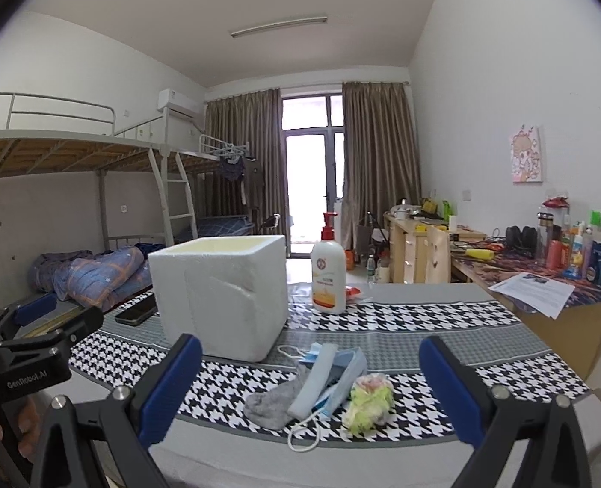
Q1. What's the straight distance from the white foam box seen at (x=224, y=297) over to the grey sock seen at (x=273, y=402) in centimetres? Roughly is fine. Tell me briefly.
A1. ~15 cm

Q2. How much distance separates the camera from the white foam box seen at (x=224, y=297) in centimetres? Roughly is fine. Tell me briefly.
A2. Looks like 33 cm.

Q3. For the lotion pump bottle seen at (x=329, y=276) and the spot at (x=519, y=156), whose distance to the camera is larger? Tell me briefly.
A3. Looks like the spot at (x=519, y=156).

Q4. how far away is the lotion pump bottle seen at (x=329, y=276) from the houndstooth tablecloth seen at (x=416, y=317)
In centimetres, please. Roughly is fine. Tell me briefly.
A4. roughly 19 cm

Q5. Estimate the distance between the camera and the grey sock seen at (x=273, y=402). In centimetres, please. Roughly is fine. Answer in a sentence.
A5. It's 24 cm away.

